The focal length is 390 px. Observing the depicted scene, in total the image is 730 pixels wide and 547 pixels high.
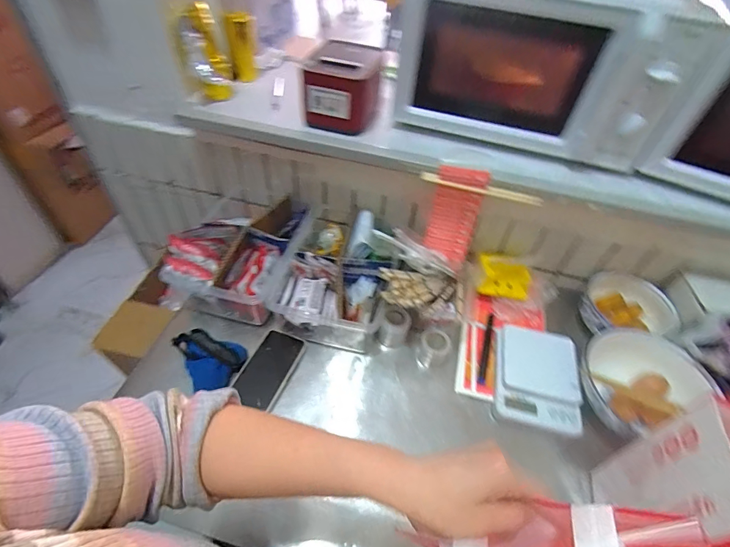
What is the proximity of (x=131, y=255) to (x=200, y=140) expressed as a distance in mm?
1145

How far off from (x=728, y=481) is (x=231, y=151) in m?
0.858

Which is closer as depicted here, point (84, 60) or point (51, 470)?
point (51, 470)

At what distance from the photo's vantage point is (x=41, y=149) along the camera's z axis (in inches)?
55.77

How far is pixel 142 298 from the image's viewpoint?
921mm

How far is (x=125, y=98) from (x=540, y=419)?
3.081 ft

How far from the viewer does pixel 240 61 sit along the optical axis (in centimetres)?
77.7

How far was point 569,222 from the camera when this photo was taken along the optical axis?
724mm

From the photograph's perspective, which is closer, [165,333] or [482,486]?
[482,486]

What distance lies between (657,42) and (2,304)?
203.6 centimetres

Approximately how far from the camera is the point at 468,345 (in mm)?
712

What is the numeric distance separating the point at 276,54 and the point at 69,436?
87.6 cm

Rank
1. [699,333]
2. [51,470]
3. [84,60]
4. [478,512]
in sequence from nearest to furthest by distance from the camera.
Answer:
[51,470]
[478,512]
[699,333]
[84,60]

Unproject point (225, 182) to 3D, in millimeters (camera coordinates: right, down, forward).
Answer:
(-311, -202, 857)

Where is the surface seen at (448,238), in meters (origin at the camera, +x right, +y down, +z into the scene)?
(0.166, -0.070, 0.768)

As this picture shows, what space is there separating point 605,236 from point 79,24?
38.67 inches

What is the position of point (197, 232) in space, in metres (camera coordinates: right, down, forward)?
(-0.300, -0.074, 0.692)

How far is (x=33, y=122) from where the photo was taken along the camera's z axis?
1.331 m

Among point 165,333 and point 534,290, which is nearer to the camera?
point 165,333

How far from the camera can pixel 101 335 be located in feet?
2.756

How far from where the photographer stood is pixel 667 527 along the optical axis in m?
0.225

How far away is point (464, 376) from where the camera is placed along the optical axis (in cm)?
66.9

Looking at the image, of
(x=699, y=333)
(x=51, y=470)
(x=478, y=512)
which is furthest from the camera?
(x=699, y=333)
